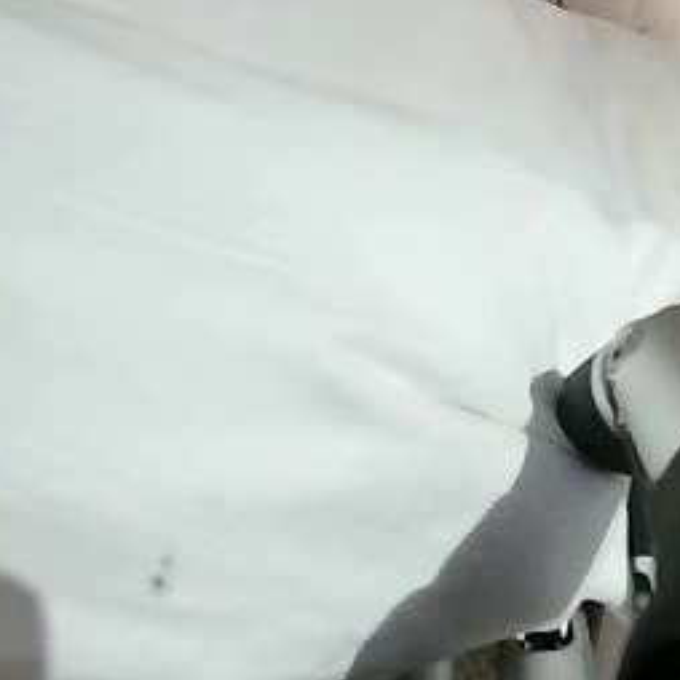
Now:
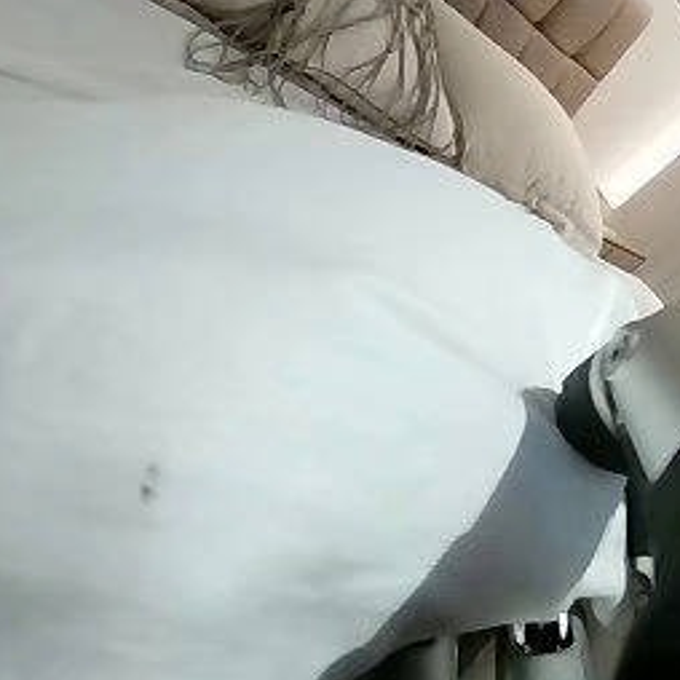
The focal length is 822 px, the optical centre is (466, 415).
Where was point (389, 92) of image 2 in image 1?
out of view
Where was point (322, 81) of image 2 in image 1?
out of view
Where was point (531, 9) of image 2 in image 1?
out of view
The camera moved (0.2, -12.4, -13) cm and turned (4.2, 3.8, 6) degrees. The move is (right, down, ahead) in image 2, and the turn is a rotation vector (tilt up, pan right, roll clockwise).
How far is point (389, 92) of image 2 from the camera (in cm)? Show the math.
Match in image 1: out of view, so can't triangulate
Depth ≈ 125.2 cm
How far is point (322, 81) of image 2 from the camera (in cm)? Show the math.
Match in image 1: out of view, so can't triangulate
Depth ≈ 117.3 cm
